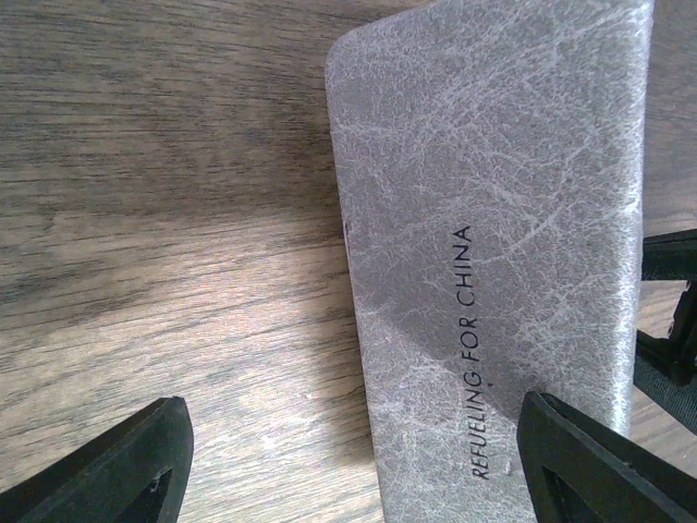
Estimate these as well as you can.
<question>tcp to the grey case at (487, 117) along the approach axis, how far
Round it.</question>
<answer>About 0.02m.</answer>
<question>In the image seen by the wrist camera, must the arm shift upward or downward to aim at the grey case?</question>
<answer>That's a move up.</answer>
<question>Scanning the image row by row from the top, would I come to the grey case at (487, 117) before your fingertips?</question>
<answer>Yes.</answer>
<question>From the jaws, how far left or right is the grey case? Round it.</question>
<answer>About 0.03m to the right.</answer>
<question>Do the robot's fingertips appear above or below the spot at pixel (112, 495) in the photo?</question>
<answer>The robot's fingertips appear above the spot at pixel (112, 495) in the photo.</answer>
